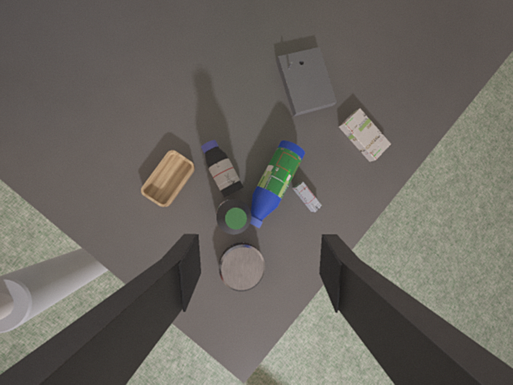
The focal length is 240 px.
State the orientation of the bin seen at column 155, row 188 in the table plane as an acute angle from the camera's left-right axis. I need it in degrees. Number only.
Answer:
56
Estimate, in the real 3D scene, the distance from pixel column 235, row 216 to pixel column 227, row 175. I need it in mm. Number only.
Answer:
118
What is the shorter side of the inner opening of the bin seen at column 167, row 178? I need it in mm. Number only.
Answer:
47
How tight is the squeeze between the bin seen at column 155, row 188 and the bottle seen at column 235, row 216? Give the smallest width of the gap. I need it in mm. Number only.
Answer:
77
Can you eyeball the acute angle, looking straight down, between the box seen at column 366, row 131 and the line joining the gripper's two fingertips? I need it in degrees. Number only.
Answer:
46
